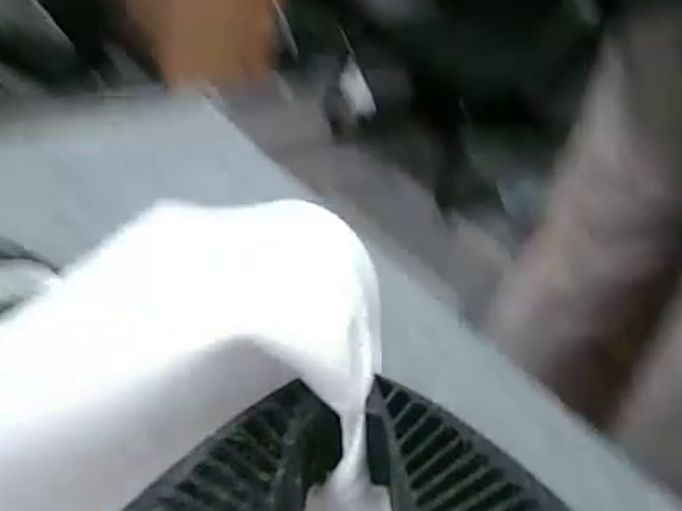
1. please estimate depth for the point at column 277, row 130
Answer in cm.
~174.7cm
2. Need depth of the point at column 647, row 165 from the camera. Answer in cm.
~62.8cm
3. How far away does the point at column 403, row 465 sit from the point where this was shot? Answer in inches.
~4.0in
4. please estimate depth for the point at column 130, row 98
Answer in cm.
~175.6cm
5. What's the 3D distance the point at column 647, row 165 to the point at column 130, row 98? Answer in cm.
~139.3cm
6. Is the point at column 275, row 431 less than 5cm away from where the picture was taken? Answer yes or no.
no
